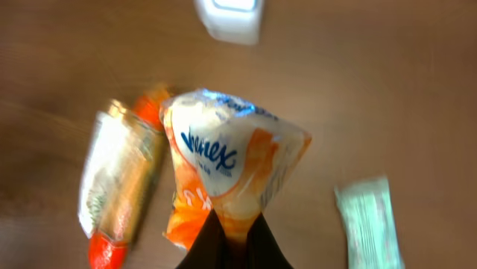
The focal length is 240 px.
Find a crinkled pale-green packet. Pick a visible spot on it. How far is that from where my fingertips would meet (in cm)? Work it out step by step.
Where the fingertips would meet: pixel (235, 222), depth: about 9.5 cm
Crinkled pale-green packet: pixel (363, 199), depth: about 35.9 cm
Ahead = object depth - fingertip depth = 35.9 - 9.5 = 26.4 cm
Right of the fingertips: about 19.0 cm
Down from the fingertips: about 6.3 cm
Straight-line distance = sqrt(ahead^2 + right^2 + down^2) = sqrt(26.4^2 + 19.0^2 + 6.3^2) = 33.1 cm
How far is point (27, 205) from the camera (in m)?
0.441
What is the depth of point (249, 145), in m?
0.073
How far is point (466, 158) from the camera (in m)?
0.356
